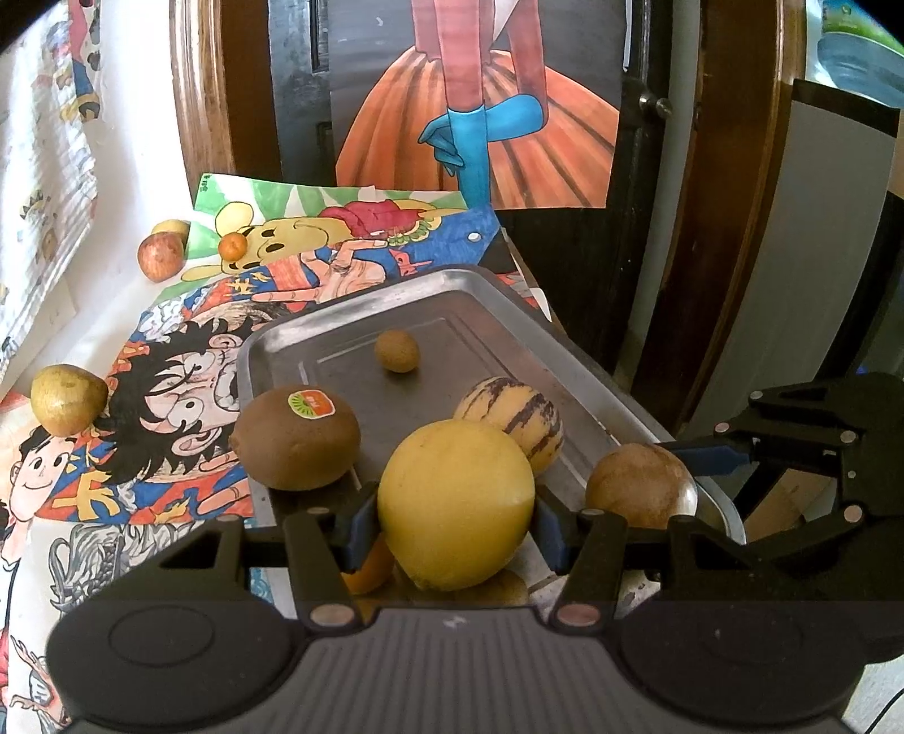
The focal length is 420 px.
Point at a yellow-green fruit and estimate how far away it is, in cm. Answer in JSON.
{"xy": [456, 485], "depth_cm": 12.1}
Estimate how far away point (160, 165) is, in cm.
41.5
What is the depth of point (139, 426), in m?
0.23
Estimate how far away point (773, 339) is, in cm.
58.1
